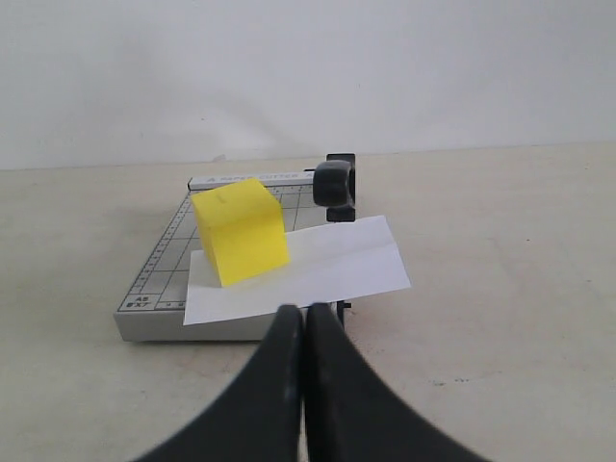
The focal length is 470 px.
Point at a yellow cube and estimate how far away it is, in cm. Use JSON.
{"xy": [238, 216], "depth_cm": 37.3}
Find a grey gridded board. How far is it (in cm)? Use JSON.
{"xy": [150, 313], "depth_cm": 37.7}
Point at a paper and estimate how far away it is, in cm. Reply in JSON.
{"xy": [341, 260], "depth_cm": 40.5}
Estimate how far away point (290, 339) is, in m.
0.096
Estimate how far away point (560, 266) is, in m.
0.431
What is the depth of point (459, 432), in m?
0.305
